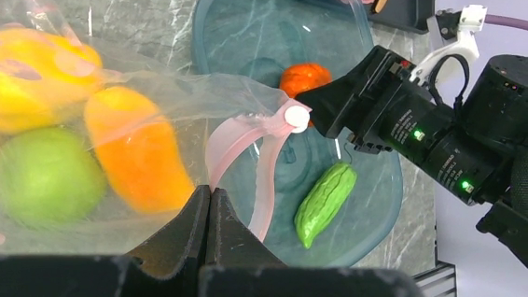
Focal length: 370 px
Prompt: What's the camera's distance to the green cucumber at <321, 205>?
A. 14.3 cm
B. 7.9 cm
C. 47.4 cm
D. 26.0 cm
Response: C.

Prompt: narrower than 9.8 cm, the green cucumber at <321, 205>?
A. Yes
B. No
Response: A.

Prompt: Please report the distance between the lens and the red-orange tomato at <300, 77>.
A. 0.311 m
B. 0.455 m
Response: B.

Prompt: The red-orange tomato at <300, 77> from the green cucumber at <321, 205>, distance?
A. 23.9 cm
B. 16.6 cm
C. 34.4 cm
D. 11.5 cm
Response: B.

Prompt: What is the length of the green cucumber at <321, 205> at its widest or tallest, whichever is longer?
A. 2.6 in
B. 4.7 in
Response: B.

